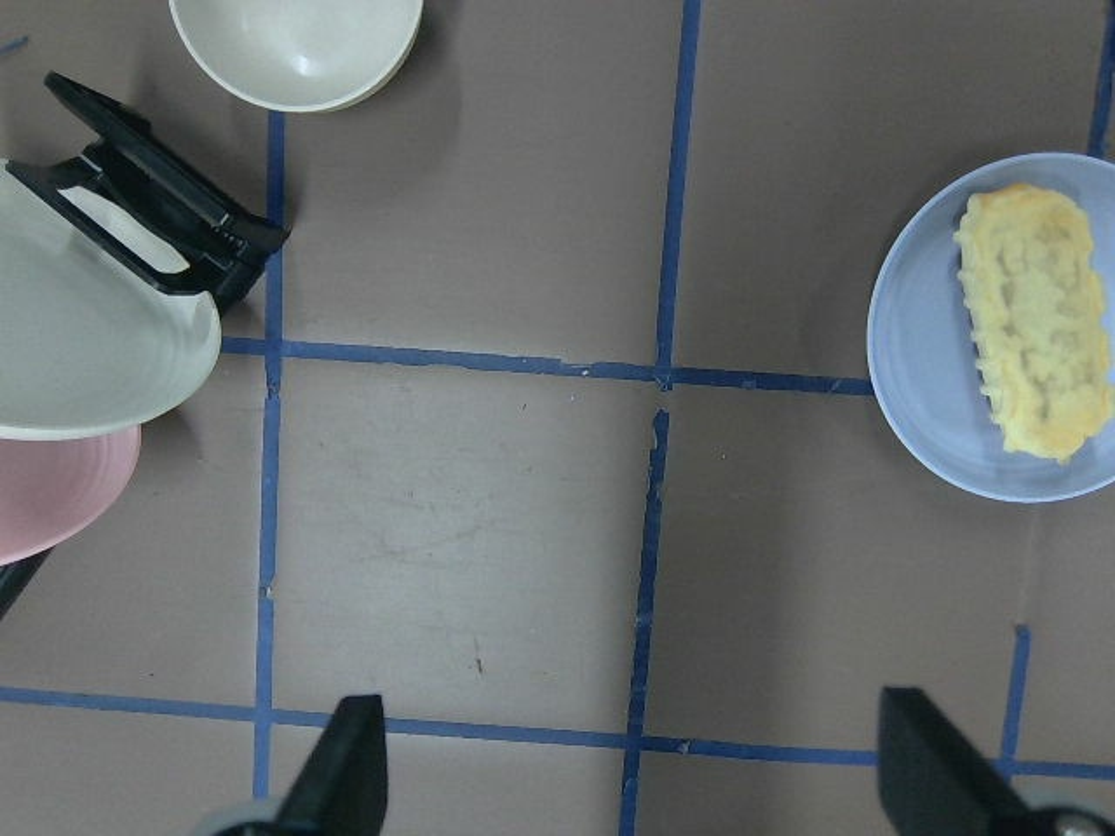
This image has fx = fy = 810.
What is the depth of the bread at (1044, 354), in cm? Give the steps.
Actual size: about 15.6 cm
Edge pixels: (1011, 187), (1066, 460)
Apparent size = sqrt((1066 - 1011)^2 + (460 - 187)^2) = 278 px
Depth = focal length * actual size / apparent size = 810 * 15.6 / 278 = 45.5 cm
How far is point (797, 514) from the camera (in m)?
0.503
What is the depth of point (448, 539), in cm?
50.9
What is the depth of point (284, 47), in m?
0.467
